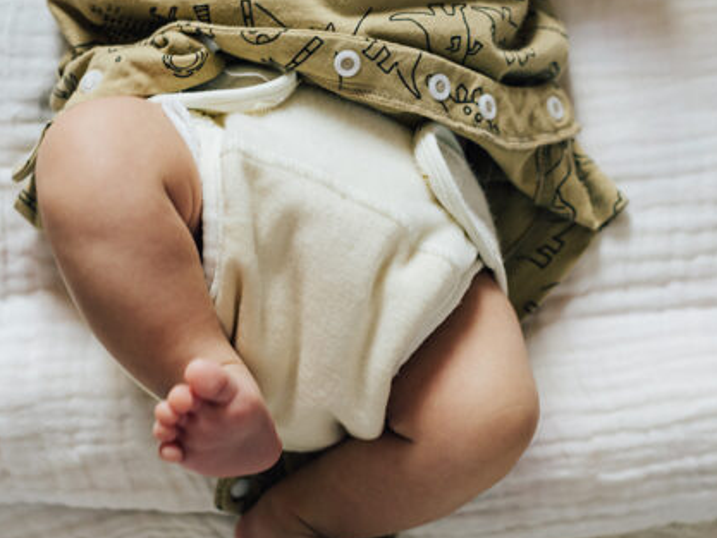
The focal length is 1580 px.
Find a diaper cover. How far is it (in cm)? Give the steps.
Pixel: (329, 241)
Edges: (270, 69), (380, 434)
Size in the image = √((380 − 270)² + (434 − 69)²) = 381 px
True size ≈ 17.0 cm
Depth = focal length × true size ÷ size in the image = 1580 × 17.0 ÷ 381 = 70.5 cm
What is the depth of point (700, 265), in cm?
79.3
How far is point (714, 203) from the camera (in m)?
0.795
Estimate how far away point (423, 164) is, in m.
0.723
